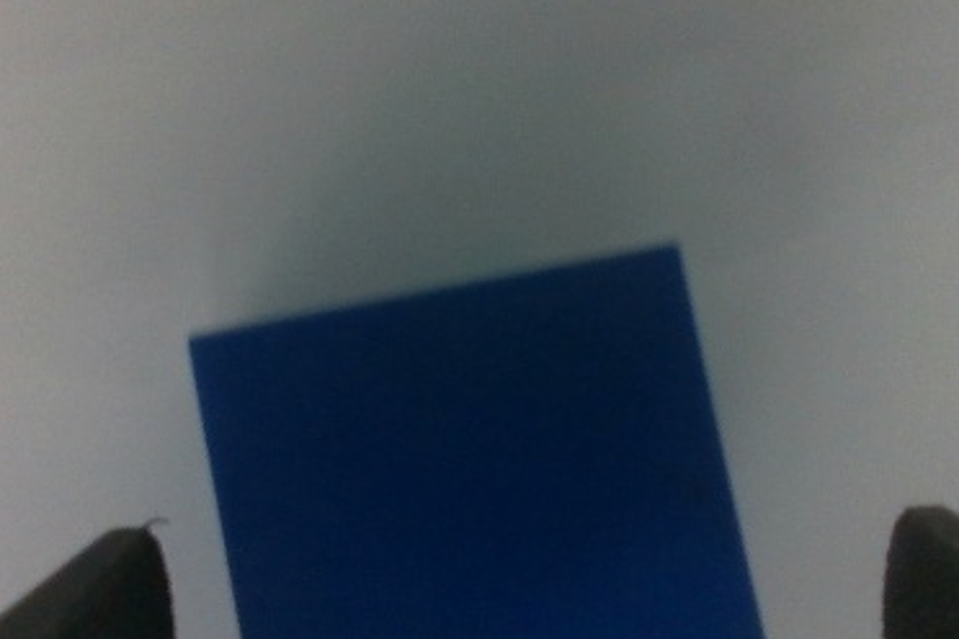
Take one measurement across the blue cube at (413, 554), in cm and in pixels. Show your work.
Real size: about 6.1 cm
Edge pixels: (236, 588), (730, 495)
Size in pixels = sqrt((730 - 236)^2 + (588 - 495)^2) = 503 px
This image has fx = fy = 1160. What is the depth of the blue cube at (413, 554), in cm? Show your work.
Depth = focal length * real size / size in pixels = 1160 * 6.1 / 503 = 14.1 cm
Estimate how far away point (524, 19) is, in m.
0.170
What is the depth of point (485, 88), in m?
0.169
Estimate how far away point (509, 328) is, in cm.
14.4
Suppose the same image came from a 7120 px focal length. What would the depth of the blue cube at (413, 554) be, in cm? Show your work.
Depth = focal length * real size / size in pixels = 7120 * 6.1 / 503 = 86.3 cm
